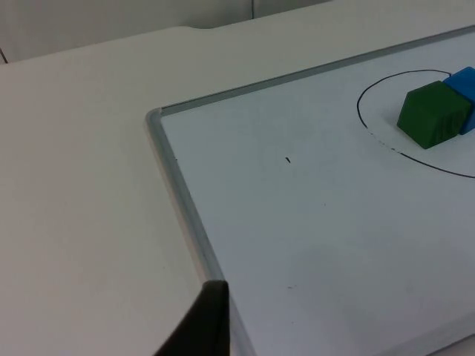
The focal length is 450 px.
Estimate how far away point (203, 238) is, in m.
0.454
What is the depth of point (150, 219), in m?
0.475
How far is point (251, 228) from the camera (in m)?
0.462
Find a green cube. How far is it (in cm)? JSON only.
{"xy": [434, 113], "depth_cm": 50.4}
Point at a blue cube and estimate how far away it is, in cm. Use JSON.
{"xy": [461, 81], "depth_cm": 53.4}
